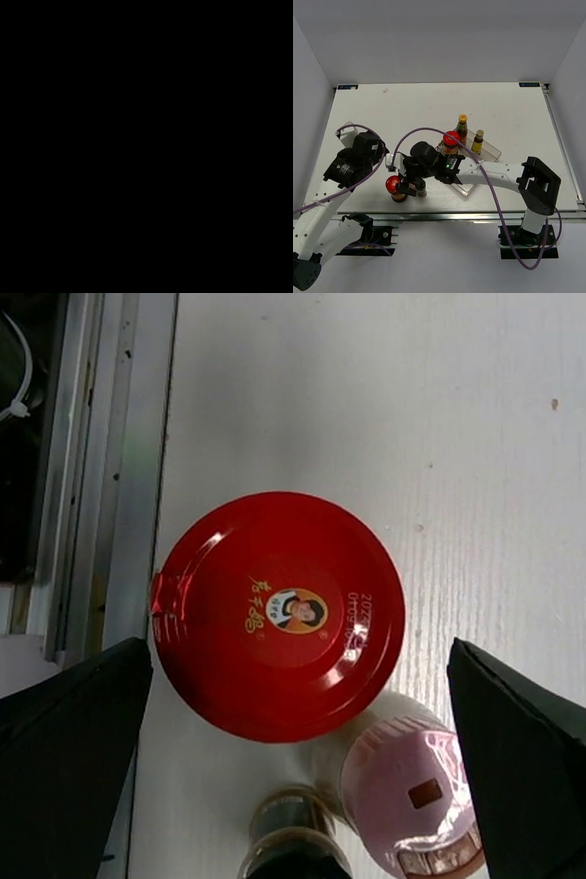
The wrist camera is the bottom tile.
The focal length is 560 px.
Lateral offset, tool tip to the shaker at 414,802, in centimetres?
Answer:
right: 3.4 centimetres
